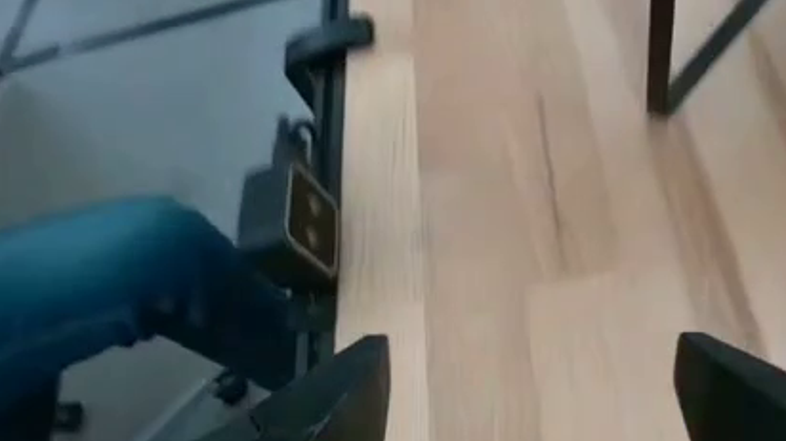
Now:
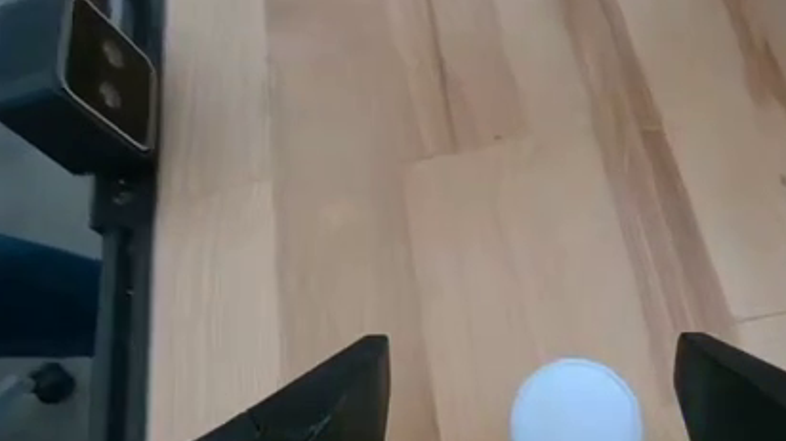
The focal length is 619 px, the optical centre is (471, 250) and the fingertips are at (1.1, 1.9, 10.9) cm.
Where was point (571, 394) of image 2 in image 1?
out of view
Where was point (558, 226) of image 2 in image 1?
[648, 346]
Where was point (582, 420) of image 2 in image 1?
out of view
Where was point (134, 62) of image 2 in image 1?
[327, 209]
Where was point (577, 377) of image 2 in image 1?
out of view
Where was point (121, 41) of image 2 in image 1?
[319, 194]
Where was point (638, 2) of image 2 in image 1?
[718, 155]
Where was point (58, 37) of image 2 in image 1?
[285, 199]
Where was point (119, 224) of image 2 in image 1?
[310, 329]
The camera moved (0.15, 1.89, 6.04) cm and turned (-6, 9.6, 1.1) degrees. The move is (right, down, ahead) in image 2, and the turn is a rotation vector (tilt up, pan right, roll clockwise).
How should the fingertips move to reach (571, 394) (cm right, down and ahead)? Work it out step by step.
In image 1: out of view, so can't triangulate
Depth: about 12.4 cm
Right of the camera = (x - centre x) * depth / focal length = (571 - 471) * 12.4 / 619 = 2.0 cm
Down from the camera = (y - centre y) * depth / focal length = (394 - 250) * 12.4 / 619 = 2.9 cm
Offset = (right, down, depth) - fingertips = (2.0, 2.9, 12.4) - (1.1, 1.9, 10.9) = (0.9, 1.0, 1.5) cm
Between the fingers? maybe
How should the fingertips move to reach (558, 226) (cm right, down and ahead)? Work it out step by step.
In image 1: (648, 346)
Lens distortion: small
Corrected for the turn = (648, 346) rotated by (6, -9.6, -1.1) degrees = (540, 276)
Disparity in y = 276 - 226 = 50 px
Pixels from centre = 276 - 250 = 26 px
Depth = (focal length * move down - pixels from centre * move ahead) / disparity = (619 * 1.89 - 26 * 6.04) / 50 = (1169.91 - 157.04) / 50 = 1012.87 / 50 = 20.3 cm
Right of the camera = (x - centre x) * depth / focal length = (558 - 471) * 20.3 / 619 = 2.9 cm
Down from the camera = (y - centre y) * depth / focal length = (226 - 250) * 20.3 / 619 = -0.8 cm
Offset = (right, down, depth) - fingertips = (2.9, -0.8, 20.3) - (1.1, 1.9, 10.9) = (1.8, -2.7, 9.4) cm
Between the fingers? no
